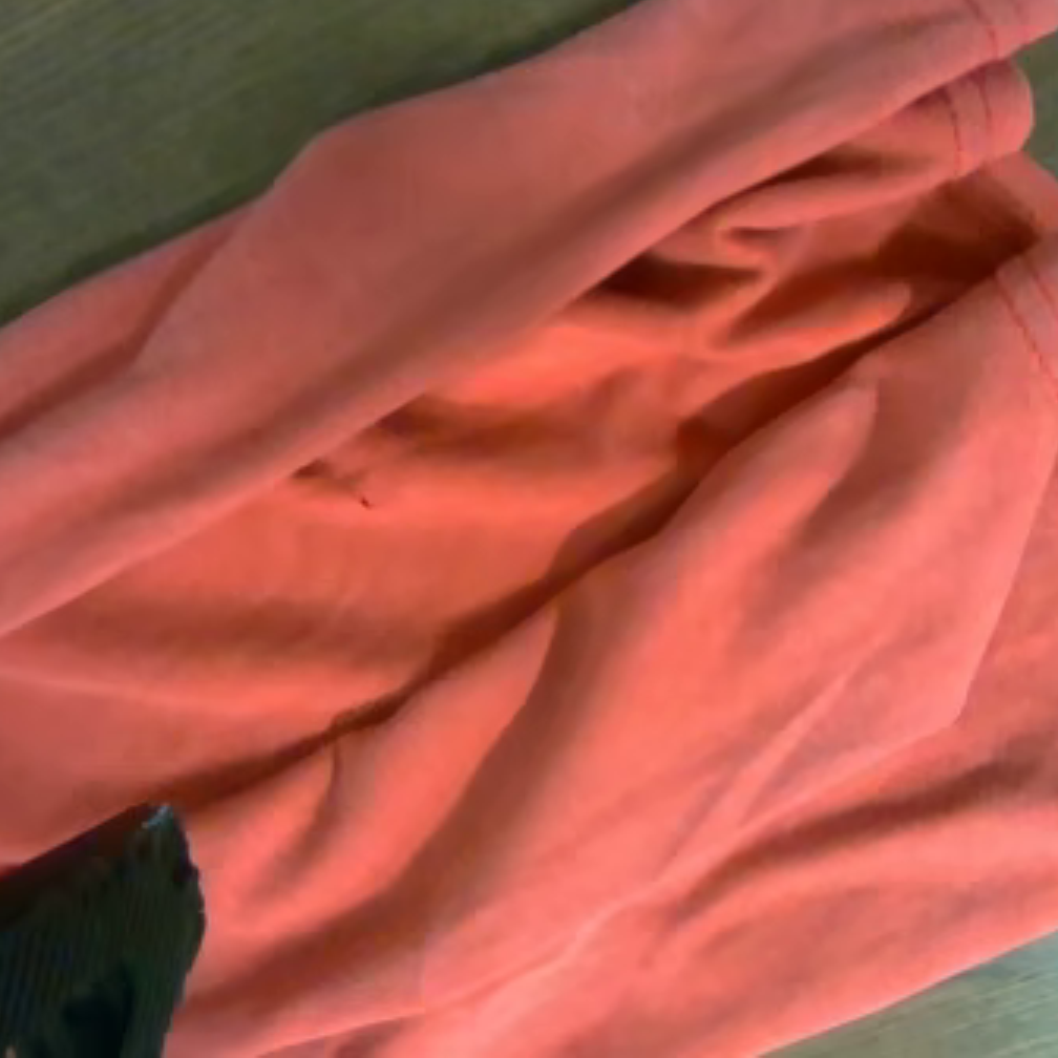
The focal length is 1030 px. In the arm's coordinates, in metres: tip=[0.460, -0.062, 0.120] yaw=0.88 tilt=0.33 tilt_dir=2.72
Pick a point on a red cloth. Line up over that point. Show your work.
Red cloth: at (609, 524)
Where the gripper would land: (718, 601)
Offset right in the image ≈ -0.024 m
Offset up in the image ≈ 0.013 m
Image right, in the arm's axes = (cos(yaw), sin(yaw)) = (cos(0.88), sin(0.88)) = (0.637, 0.771)
Image up, in the arm's axes = (-sin(yaw), cos(yaw)) = (-0.771, 0.637)
Move = offset right · image right + offset up · image up = -0.024 · (0.637, 0.771) + 0.013 · (-0.771, 0.637) = (-0.025, -0.010) m
New position = tip + move = (0.460, -0.062) + (-0.025, -0.010) = (0.435, -0.072) m
Distance to move = √((-0.025)² + (-0.010)²) = 0.027 m
Lined up before the move (within 0.02 m)? 0.027 ≥ 0.02, so no
